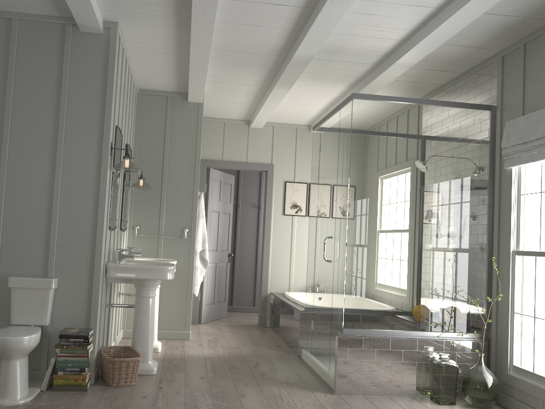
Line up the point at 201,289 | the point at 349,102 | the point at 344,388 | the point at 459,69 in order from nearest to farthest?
the point at 344,388 < the point at 349,102 < the point at 459,69 < the point at 201,289

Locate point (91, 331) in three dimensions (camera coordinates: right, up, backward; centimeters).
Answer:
(-132, -92, -355)

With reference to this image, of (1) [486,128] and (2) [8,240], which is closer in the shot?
(2) [8,240]

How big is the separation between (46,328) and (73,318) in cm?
20

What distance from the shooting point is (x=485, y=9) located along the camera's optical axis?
3.30m

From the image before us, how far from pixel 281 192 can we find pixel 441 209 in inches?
118

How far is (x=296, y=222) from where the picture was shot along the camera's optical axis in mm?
6867

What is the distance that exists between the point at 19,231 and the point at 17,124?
81cm

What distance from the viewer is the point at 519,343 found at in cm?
378

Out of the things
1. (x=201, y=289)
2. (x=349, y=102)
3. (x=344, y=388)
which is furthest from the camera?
(x=201, y=289)

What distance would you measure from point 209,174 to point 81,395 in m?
3.81

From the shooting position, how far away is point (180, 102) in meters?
5.67

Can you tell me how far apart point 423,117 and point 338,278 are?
1468 millimetres

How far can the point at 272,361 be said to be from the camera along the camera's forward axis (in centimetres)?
479

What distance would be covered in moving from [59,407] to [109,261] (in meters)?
1.29

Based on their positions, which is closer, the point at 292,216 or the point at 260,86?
the point at 260,86

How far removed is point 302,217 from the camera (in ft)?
22.6

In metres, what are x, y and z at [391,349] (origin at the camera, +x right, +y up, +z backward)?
(0.92, -1.12, -3.94)

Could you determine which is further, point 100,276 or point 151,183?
point 151,183

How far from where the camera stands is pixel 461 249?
4.14 meters

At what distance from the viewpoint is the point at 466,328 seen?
4.11m

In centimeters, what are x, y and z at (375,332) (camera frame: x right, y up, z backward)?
(80, -100, -395)

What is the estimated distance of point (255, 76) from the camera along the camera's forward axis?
503 cm
